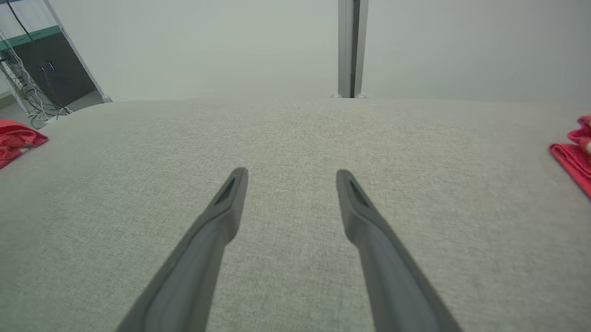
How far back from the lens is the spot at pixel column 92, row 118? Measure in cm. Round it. 42 cm, roughly.
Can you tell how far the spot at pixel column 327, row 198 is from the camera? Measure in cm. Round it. Somewhere near 19 cm.
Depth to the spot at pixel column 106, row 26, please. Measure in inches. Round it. Close to 28 in.
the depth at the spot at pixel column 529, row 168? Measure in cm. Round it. Approximately 19 cm.
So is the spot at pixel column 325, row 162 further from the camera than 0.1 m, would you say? yes
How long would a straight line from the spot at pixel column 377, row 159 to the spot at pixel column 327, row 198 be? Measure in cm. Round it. They're about 7 cm apart.
